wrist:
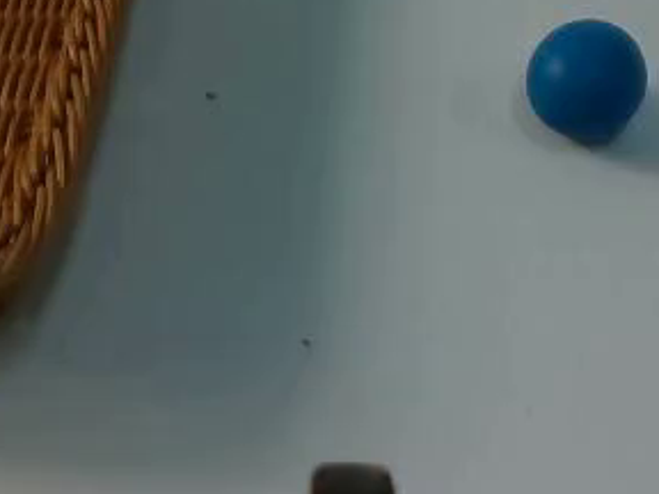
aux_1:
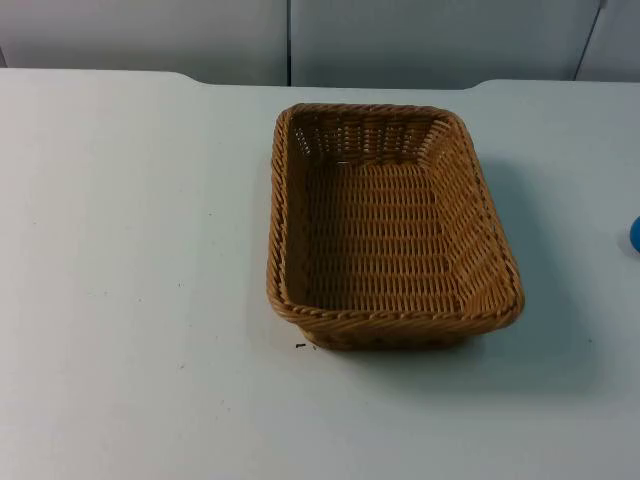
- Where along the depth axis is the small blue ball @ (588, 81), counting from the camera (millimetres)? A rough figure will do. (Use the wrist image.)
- 494 mm.
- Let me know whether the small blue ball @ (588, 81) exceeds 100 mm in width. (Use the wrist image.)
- No.
